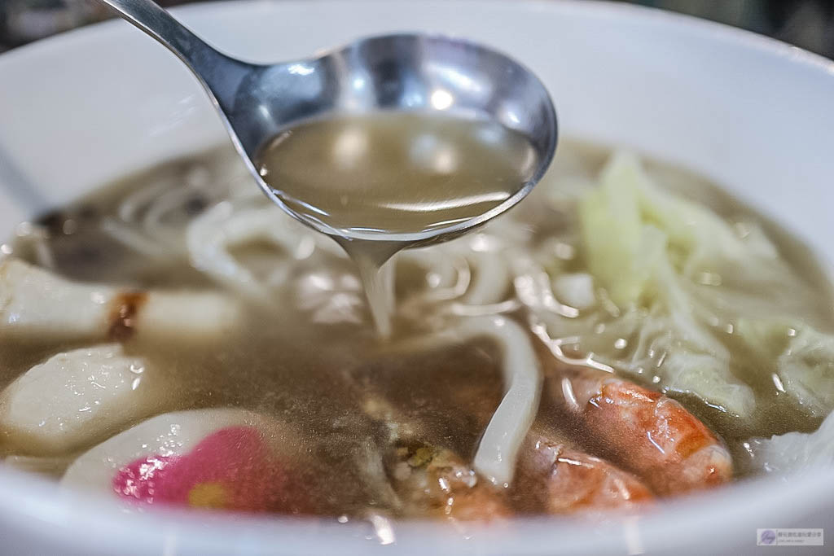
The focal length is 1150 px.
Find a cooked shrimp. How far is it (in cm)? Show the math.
Pixel: (643, 431)
Edge pixels: (551, 379), (726, 481)
Apparent size = √((726 − 551)² + (481 − 379)²) = 203 px
True size ≈ 3.8 cm
Distance = focal length × true size ÷ apparent size = 1150 × 3.8 ÷ 203 = 21.5 cm
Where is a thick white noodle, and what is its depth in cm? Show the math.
Pixel: (515, 389)
Edge pixels: (485, 316), (511, 479)
Apparent size = √((511 − 485)² + (479 − 316)²) = 165 px
True size ≈ 3.3 cm
Distance = focal length × true size ÷ apparent size = 1150 × 3.3 ÷ 165 = 23.0 cm
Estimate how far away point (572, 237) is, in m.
0.281
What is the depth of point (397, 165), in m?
0.264
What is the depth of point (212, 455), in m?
0.211
